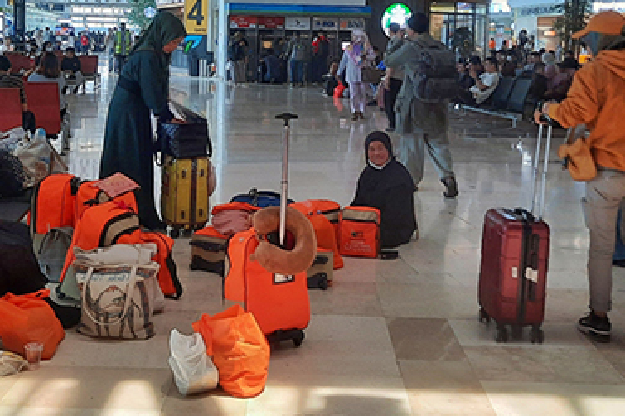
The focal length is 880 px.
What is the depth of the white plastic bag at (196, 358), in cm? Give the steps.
Endpoints: (175, 328), (194, 395)
Physical span: about 26.6 cm
Span in the image = sqrt((194 - 175)^2 + (395 - 328)^2) = 70 px
Depth = focal length * physical span / span in the image = 880 * 26.6 / 70 = 334.4 cm
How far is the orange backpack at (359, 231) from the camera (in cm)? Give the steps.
Endpoints: (359, 206), (359, 257)
Physical span: about 32.7 cm
Span in the image = 257 - 206 = 51 px
Depth = focal length * physical span / span in the image = 880 * 32.7 / 51 = 564.2 cm
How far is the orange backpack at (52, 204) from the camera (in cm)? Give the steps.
Endpoints: (49, 175), (48, 232)
Physical span: about 33.0 cm
Span in the image = sqrt((49 - 48)^2 + (232 - 175)^2) = 57 px
Depth = focal length * physical span / span in the image = 880 * 33.0 / 57 = 509.5 cm
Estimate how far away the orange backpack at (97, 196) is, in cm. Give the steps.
Endpoints: (75, 201), (135, 194)
Physical span: about 33.3 cm
Span in the image = sqrt((135 - 75)^2 + (201 - 194)^2) = 60 px
Depth = focal length * physical span / span in the image = 880 * 33.3 / 60 = 488.4 cm
